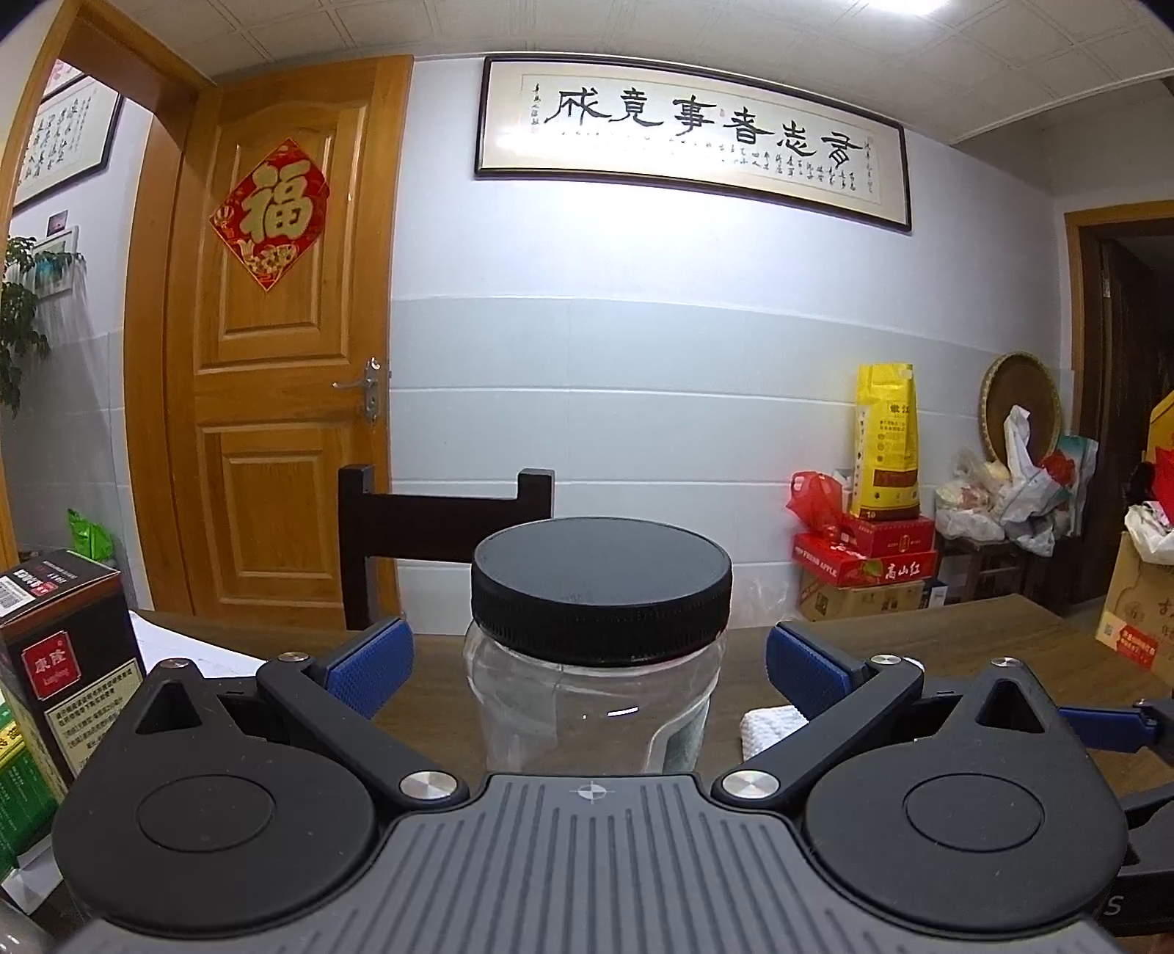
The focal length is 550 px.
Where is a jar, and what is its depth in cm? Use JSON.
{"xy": [596, 634], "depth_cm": 14.7}
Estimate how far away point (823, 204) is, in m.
1.631
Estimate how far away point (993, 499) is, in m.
1.773
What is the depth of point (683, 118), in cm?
151.7
